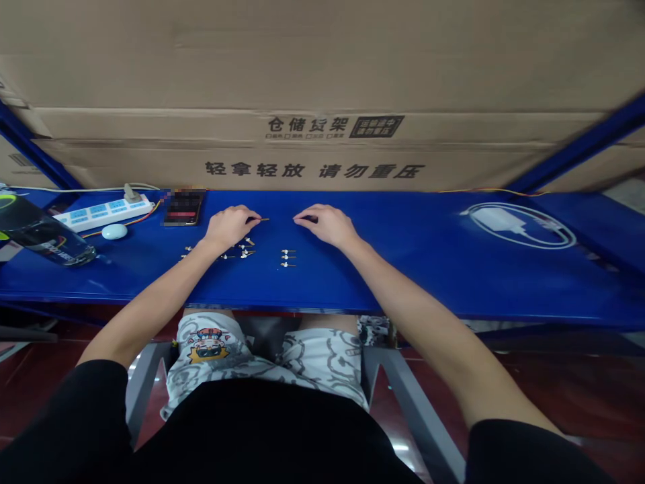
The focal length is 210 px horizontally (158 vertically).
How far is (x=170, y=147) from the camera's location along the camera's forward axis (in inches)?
14.53

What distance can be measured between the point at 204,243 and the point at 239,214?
9.6 centimetres

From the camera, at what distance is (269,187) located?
542mm

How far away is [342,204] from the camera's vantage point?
65.9 cm

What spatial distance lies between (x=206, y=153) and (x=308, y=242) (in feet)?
1.092

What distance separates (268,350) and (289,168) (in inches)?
24.56

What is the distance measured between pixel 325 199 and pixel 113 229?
20.61 inches

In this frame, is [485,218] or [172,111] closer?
[172,111]

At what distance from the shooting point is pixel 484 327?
1274mm

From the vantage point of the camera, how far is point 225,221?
0.345 meters

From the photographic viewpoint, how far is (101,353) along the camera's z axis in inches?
7.07

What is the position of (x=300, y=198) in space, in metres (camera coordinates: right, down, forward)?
(-0.057, -0.152, 0.580)

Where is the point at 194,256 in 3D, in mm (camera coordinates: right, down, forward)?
(-199, 31, 300)

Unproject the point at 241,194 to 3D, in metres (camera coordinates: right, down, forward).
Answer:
(-0.205, -0.168, 0.529)

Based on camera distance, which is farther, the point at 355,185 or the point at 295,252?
the point at 355,185

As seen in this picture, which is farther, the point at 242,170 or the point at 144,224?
the point at 242,170

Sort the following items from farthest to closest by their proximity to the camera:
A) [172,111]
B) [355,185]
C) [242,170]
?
[355,185]
[242,170]
[172,111]

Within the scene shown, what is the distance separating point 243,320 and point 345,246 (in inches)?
17.83

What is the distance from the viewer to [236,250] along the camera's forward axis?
1.248 ft

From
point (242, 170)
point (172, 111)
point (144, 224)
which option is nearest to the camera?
point (172, 111)

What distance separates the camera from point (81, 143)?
30.4cm

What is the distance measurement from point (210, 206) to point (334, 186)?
32.0 cm

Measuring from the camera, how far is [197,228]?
41.3 centimetres
